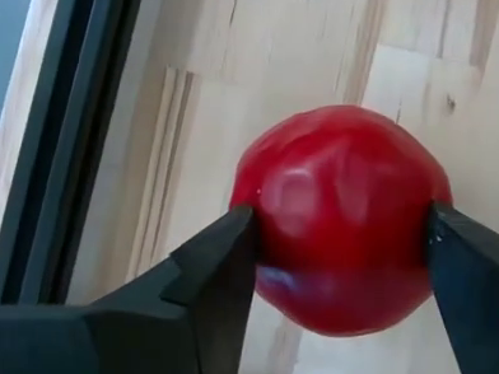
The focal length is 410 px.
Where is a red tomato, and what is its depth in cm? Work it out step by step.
Position in the image: (341, 180)
Endpoints: (310, 328), (362, 109)
Apparent size = √((362 - 310)² + (328 - 109)²) = 225 px
Real size ≈ 5.9 cm
Distance from the camera = focal length × real size / apparent size = 410 × 5.9 / 225 = 10.8 cm
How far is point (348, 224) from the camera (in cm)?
9.8
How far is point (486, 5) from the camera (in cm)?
14.7
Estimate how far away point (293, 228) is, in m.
0.100
